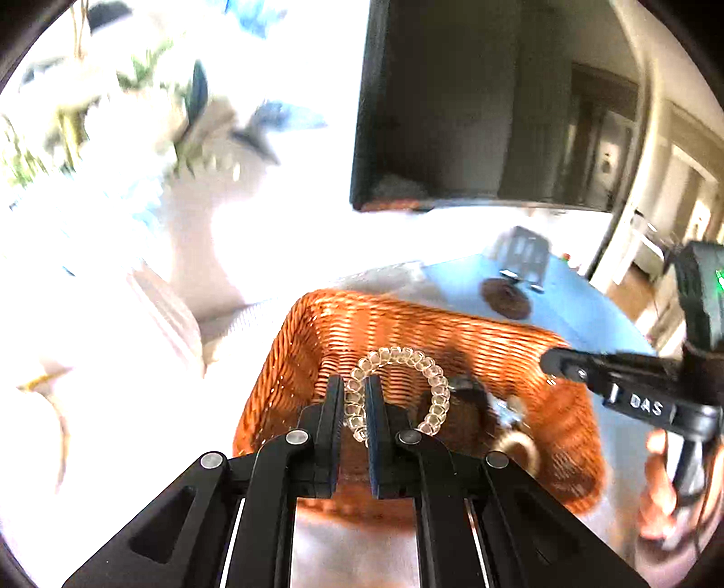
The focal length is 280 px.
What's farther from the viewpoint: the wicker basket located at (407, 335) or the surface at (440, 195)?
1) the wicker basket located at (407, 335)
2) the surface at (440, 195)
1
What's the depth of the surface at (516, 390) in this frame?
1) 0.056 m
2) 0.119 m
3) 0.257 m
3
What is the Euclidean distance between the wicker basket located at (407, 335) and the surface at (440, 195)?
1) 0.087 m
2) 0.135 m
2
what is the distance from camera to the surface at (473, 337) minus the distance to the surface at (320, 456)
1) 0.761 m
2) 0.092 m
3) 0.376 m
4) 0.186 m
4
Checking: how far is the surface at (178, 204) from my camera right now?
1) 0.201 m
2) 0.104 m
1
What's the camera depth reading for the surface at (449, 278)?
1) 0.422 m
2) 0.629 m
1
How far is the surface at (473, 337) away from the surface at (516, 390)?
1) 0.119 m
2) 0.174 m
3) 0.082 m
3
